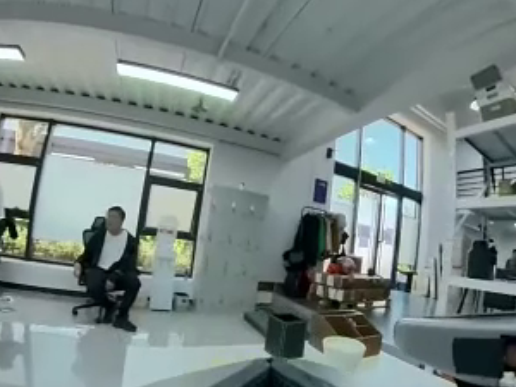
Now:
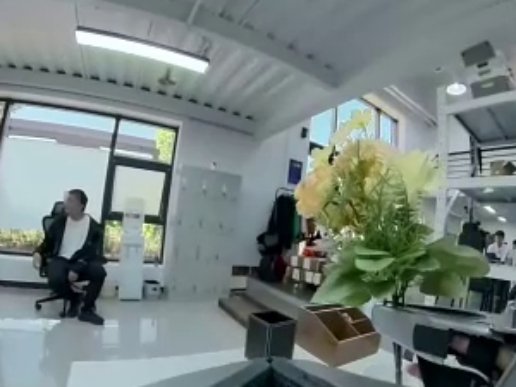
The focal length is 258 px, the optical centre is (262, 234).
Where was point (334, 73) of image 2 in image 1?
[354, 98]
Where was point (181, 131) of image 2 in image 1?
[212, 153]
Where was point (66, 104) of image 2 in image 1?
[105, 126]
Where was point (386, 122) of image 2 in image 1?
[411, 140]
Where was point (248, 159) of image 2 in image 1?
[275, 179]
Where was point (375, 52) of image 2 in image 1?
[393, 77]
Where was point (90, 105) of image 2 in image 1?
[127, 128]
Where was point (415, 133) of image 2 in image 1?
[440, 150]
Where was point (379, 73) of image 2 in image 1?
[396, 96]
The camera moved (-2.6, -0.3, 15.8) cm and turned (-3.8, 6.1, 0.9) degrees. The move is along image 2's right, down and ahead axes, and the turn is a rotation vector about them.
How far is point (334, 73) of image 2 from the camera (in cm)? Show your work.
In image 1: (354, 98)
Lens distortion: too large to triangulate
Depth ~ 247.8 cm
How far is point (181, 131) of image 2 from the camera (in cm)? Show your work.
In image 1: (212, 153)
Lens distortion: too large to triangulate
Depth ~ 361.0 cm
